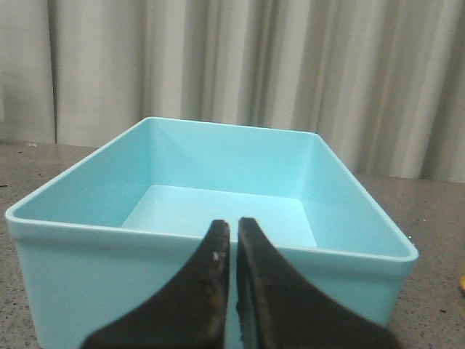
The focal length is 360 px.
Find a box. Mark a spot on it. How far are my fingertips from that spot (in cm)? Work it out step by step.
Where the fingertips would meet: pixel (231, 261), depth ≈ 11.6 cm
Box: pixel (107, 232), depth ≈ 20.1 cm
Ahead = object depth - fingertip depth = 20.1 - 11.6 = 8.5 cm
Right of the fingertips ≈ -7.0 cm
Down from the fingertips ≈ 0.7 cm
Distance = √(ahead² + right² + down²) = √(8.5² + (-7.0)² + 0.7²) = 11.0 cm
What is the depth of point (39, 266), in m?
0.211
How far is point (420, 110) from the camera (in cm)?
65.7
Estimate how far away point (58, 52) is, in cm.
62.8
